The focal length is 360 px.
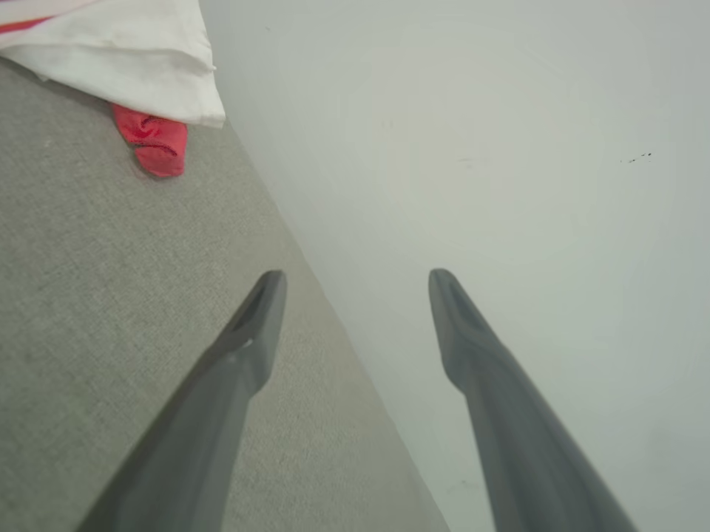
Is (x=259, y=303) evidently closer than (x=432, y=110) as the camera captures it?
Yes

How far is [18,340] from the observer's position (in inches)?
5.73

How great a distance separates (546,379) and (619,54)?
599mm

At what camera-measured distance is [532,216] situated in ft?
1.966

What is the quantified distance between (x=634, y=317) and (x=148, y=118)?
814 millimetres

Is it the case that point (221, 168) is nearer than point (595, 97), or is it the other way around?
point (221, 168)

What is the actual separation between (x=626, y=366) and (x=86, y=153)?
90.4 centimetres

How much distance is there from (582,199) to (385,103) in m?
0.362

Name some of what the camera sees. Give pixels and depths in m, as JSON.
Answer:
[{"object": "garment", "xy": [121, 59], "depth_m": 0.207}]

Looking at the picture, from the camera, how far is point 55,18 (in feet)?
0.584

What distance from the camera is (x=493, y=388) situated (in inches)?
2.68

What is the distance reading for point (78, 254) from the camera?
7.05 inches

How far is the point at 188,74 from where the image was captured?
24.0cm

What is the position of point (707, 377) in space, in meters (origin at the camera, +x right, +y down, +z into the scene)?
(0.730, 0.233, 0.692)

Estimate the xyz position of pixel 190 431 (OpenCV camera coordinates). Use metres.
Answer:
(-0.028, 0.028, 0.062)

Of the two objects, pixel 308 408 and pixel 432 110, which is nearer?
pixel 308 408

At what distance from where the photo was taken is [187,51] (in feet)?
0.741

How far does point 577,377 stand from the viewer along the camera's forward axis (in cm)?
72.6
